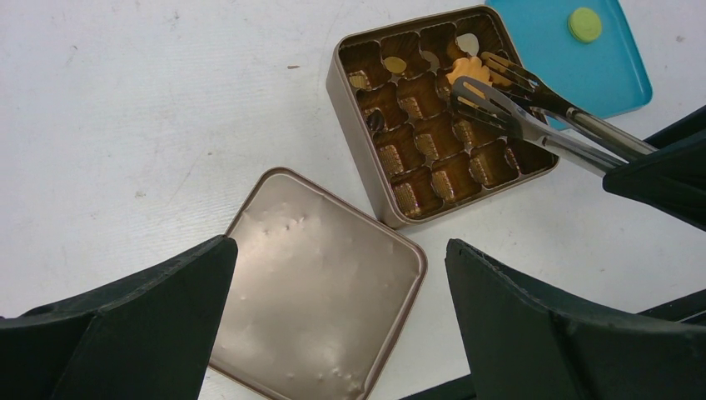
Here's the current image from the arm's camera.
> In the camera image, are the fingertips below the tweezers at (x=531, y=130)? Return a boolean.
True.
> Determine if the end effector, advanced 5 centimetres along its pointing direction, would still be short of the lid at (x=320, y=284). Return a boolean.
True
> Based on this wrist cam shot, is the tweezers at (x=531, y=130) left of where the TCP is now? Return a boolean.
False
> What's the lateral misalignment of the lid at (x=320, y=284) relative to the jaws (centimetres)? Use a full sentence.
The lateral shift required before the jaws line up with the lid at (x=320, y=284) is 2.4 centimetres to the left.
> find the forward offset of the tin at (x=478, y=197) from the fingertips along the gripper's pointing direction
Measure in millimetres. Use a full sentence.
Projected onto the approach axis, the distance from the fingertips to the tin at (x=478, y=197) comes to 134 millimetres.
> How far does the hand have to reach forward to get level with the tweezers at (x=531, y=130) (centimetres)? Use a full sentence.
Along where the gripper points, the separation between its tips and the tweezers at (x=531, y=130) is 12.7 centimetres.
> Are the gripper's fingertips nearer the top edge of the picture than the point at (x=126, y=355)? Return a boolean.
True.
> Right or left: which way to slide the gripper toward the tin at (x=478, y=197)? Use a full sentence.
Aligning the TCP with the tin at (x=478, y=197) requires a shift to the right.
